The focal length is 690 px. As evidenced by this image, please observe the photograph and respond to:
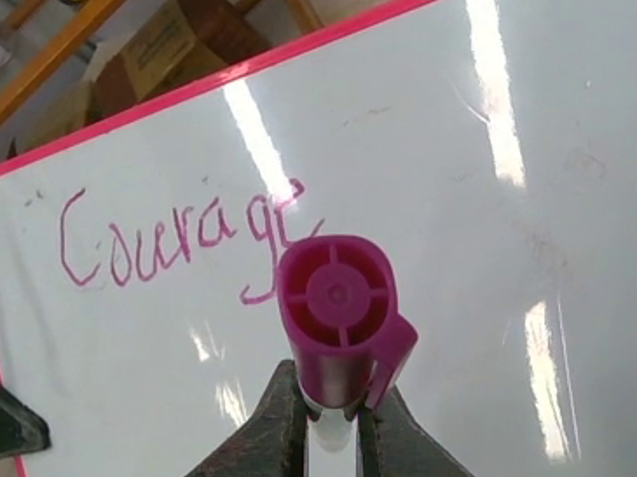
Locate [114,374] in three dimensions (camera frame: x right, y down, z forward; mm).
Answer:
(-100, 67, 337)

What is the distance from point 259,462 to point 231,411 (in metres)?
0.213

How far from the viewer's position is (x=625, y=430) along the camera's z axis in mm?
207

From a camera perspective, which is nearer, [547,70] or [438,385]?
[547,70]

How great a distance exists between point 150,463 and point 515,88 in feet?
0.789

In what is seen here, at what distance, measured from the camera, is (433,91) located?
23.4 centimetres

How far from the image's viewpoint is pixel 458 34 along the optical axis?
228 mm

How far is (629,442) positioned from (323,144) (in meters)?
0.148

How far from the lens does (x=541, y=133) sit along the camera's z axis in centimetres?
21.5

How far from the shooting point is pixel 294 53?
0.860 ft

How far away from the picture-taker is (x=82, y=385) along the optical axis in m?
0.351

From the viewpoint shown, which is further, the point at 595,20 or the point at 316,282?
the point at 595,20

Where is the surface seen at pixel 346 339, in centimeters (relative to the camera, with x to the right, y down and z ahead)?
(0.3, 1.1, 7.1)

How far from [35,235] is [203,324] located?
0.117m

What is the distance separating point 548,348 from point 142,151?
0.194 meters

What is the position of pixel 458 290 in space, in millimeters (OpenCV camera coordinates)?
(48, 18, 234)

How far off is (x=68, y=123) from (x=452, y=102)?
0.524 metres

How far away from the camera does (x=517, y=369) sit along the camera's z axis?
22.5 cm

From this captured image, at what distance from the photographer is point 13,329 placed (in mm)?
379

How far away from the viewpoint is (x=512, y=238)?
0.223 m

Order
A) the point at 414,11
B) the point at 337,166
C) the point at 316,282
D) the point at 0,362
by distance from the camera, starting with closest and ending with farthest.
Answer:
the point at 316,282 → the point at 414,11 → the point at 337,166 → the point at 0,362

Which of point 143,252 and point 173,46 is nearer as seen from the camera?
point 143,252

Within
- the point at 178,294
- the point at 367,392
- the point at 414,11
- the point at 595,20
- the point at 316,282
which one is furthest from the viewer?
the point at 178,294
